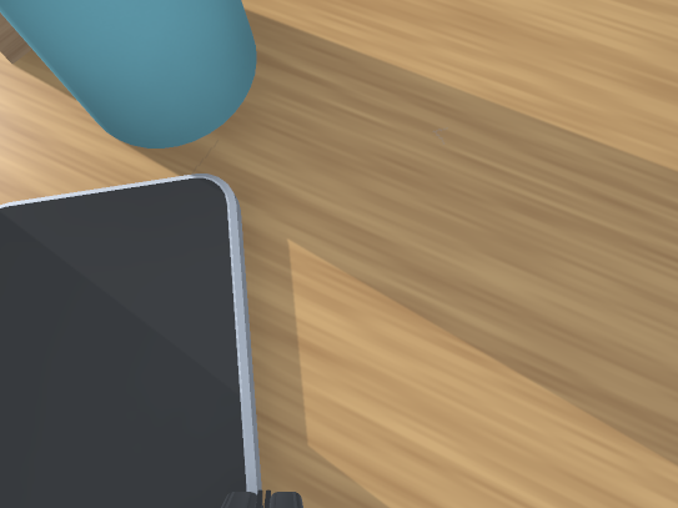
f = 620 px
I need to move sideways to line up with the phone, and the move is 39 mm to the left.
Before approaching point (336, 360), the arm must first move 16 mm to the right and 23 mm up.
In the wrist camera image, the vertical offset of the phone from the gripper's pointing line is 17 mm up.
The phone appears at a camera distance of 145 mm.
To line up with point (533, 116), the gripper must shift right.
The Euclidean distance from the gripper fingertips to point (285, 60) is 116 mm.
